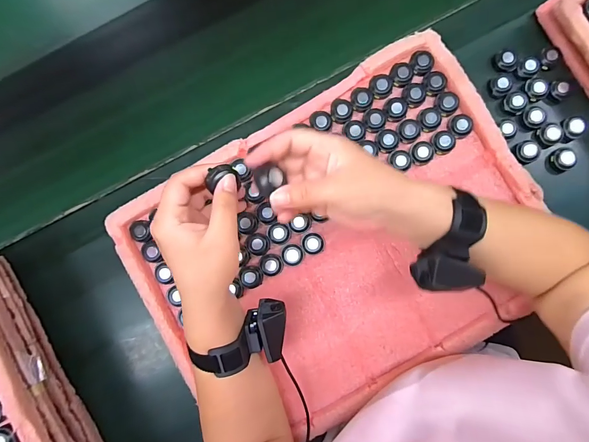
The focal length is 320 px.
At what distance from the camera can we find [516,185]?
394 mm

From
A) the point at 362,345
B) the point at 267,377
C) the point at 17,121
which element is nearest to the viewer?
the point at 267,377

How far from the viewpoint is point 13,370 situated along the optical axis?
378mm

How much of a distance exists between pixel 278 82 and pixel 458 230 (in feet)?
1.17

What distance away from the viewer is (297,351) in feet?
1.37

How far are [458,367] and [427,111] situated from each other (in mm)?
312

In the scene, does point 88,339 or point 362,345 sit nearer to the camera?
point 362,345

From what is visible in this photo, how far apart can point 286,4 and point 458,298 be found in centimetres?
46.8

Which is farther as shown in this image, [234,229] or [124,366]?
[124,366]

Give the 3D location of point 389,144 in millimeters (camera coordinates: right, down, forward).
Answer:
(124, -97, 419)

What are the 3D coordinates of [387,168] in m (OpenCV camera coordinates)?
(0.077, -0.043, 0.264)

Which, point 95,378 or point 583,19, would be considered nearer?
point 583,19

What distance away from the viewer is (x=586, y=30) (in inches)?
15.01

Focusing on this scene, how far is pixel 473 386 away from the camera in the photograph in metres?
0.28

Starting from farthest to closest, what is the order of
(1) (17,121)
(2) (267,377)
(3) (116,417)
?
1. (1) (17,121)
2. (3) (116,417)
3. (2) (267,377)

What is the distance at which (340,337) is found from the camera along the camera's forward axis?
41.2 centimetres

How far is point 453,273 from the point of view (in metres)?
0.27

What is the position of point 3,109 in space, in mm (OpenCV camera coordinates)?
(-434, -166, 537)

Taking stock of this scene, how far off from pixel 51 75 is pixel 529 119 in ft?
2.25

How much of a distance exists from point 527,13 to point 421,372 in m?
0.50

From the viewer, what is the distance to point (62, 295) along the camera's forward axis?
0.48 m

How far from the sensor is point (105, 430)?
1.475ft

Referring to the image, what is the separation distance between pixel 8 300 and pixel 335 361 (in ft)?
1.38
